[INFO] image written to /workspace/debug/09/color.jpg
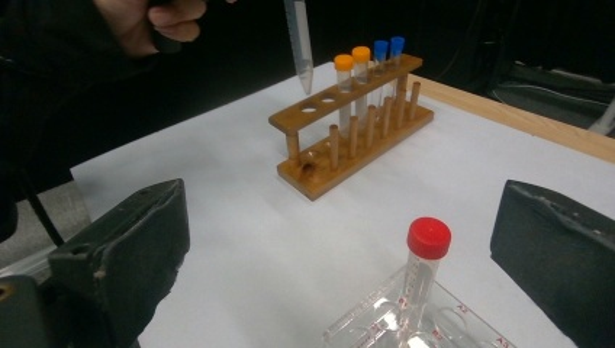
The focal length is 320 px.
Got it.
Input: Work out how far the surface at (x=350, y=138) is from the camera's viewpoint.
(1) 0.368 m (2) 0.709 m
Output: 1
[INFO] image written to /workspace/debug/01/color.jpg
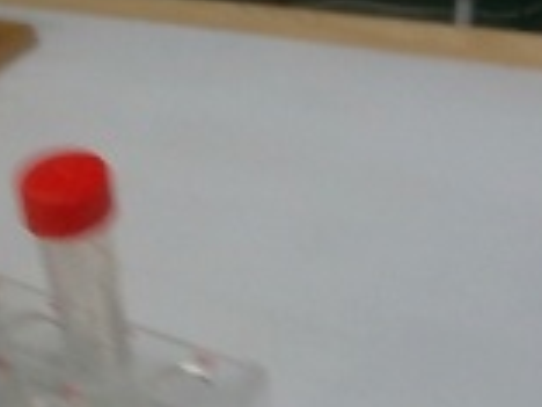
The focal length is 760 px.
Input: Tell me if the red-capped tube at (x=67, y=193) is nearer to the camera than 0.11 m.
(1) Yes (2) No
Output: 2
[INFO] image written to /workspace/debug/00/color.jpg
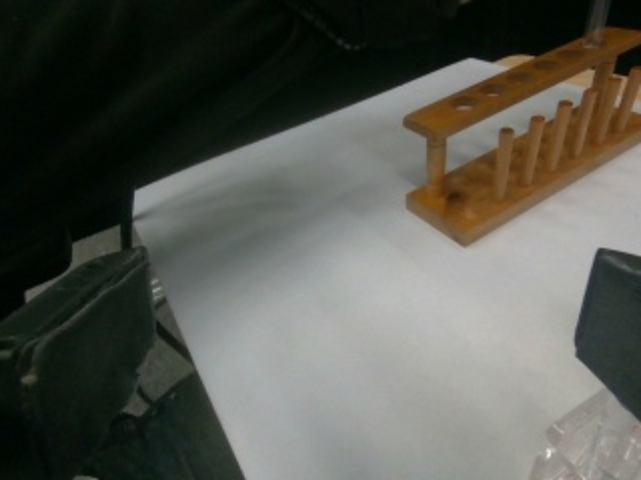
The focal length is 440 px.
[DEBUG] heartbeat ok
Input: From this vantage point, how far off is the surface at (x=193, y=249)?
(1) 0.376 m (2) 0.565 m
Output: 1
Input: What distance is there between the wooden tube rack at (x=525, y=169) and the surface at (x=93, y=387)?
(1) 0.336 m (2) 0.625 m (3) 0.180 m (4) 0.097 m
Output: 1
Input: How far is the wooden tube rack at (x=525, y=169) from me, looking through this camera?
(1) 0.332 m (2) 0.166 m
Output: 1
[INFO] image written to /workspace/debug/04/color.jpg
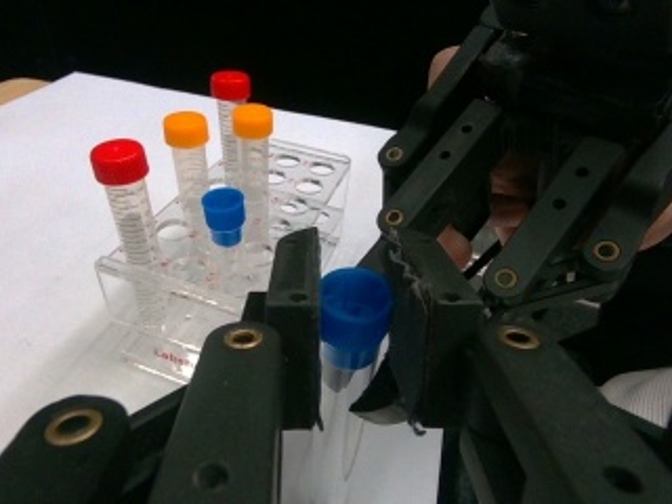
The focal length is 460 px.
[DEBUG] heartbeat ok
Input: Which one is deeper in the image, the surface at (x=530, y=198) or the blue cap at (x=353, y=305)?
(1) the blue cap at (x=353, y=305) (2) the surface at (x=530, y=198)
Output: 2
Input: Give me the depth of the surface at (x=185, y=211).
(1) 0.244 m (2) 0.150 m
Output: 1
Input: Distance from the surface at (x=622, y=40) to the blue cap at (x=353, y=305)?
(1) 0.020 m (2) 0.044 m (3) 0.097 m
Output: 3
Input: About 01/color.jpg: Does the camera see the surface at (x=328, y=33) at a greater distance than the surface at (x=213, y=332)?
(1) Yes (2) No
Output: 1
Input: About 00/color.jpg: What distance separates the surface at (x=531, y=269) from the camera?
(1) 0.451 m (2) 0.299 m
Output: 2
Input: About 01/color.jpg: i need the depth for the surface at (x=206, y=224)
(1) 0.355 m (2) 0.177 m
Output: 1
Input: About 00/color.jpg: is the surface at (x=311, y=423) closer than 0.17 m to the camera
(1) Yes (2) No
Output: 2
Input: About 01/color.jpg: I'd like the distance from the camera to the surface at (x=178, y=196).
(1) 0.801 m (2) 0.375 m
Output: 2
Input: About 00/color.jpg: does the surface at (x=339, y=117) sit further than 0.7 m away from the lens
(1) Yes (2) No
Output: 2
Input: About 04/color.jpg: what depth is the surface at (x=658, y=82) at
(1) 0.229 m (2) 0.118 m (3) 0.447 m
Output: 2
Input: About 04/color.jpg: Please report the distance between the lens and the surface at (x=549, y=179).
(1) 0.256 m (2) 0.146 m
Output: 2
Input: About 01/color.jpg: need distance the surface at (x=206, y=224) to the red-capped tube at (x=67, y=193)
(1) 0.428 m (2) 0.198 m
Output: 2
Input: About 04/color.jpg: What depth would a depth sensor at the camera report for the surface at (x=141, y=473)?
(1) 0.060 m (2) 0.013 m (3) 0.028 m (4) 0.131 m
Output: 1
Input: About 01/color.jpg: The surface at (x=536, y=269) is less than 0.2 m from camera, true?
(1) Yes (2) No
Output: 2
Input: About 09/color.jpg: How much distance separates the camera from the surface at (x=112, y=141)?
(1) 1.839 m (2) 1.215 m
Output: 2
